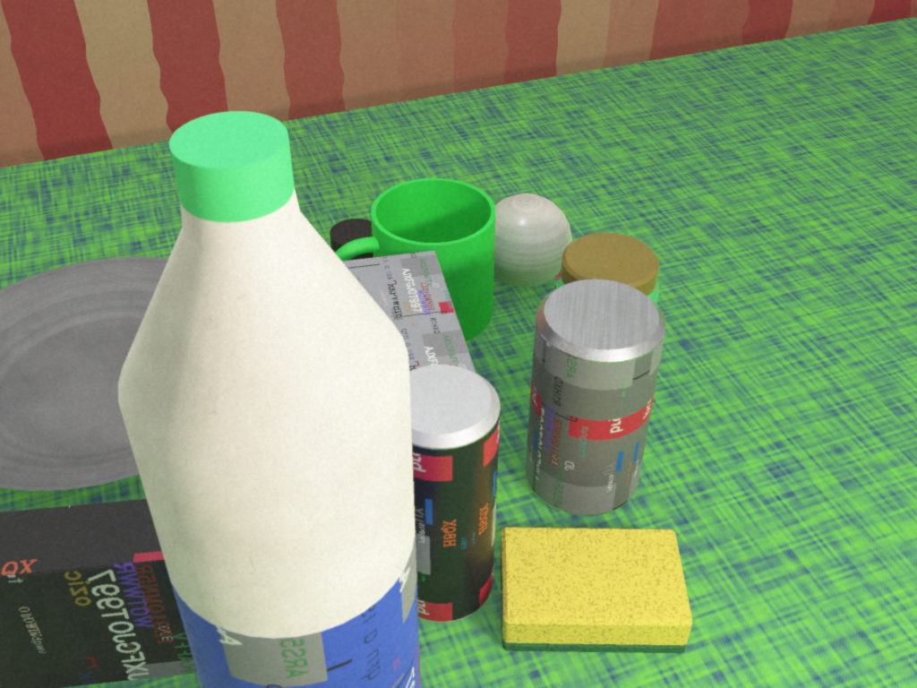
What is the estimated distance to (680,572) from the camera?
50.2 cm

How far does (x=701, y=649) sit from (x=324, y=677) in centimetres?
23.1

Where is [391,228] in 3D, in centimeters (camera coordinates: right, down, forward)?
(-4.6, -7.9, 69.0)

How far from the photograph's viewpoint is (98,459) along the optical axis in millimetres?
583

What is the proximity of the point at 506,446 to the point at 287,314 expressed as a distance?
1.155 feet

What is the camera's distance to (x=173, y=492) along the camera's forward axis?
0.944 feet

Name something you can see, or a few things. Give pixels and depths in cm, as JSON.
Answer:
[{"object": "ball", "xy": [529, 240], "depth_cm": 68.2}]

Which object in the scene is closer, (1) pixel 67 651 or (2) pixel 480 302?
(1) pixel 67 651

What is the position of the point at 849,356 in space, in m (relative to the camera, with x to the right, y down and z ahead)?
(0.262, 0.008, 0.670)

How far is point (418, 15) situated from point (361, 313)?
2.655 feet

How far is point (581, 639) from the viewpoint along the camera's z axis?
0.488 m

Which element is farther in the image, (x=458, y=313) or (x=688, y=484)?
(x=458, y=313)

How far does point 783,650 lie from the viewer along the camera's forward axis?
498 millimetres

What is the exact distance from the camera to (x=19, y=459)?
0.581m

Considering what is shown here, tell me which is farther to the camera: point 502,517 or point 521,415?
point 521,415

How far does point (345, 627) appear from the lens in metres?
0.330

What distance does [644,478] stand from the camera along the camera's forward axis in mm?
585

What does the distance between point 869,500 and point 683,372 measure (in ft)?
0.462
